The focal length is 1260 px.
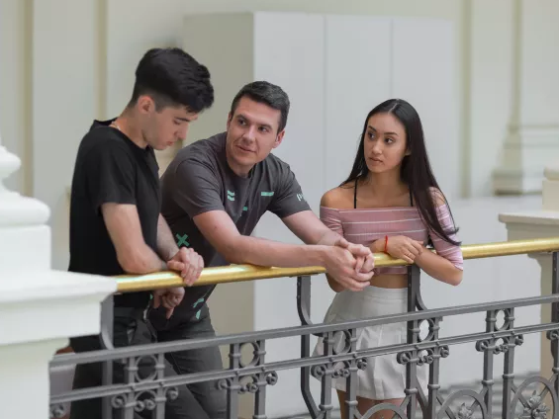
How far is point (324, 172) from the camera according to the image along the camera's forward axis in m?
8.47

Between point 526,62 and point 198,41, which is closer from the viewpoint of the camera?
point 198,41

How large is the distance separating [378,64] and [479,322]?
2.21 meters

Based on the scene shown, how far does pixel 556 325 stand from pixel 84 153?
206 centimetres

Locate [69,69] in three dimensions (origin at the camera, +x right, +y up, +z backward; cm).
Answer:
(-136, 91, -813)

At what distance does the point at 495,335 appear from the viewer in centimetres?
452

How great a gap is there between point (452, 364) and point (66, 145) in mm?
3431

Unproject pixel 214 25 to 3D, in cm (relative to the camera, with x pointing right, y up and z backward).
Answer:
(-43, 121, -825)

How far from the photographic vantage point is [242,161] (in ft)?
14.1

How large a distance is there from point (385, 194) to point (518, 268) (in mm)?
5314

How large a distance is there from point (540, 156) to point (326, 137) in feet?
8.89

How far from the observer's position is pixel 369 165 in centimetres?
464

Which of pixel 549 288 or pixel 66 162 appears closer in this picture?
pixel 549 288

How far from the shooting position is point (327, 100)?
8504 mm

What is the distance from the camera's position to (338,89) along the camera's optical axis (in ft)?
28.1

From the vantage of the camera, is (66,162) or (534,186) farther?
(534,186)

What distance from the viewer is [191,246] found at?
438 centimetres

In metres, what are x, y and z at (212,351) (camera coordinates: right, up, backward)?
(-0.24, -0.50, -4.46)

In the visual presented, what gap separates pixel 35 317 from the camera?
10.1 ft

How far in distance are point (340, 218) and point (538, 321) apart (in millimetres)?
5851

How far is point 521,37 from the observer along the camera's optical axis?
10495 millimetres

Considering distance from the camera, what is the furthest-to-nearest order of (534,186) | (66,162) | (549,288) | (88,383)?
(534,186) > (66,162) > (549,288) > (88,383)

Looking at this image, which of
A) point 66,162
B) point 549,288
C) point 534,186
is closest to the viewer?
point 549,288
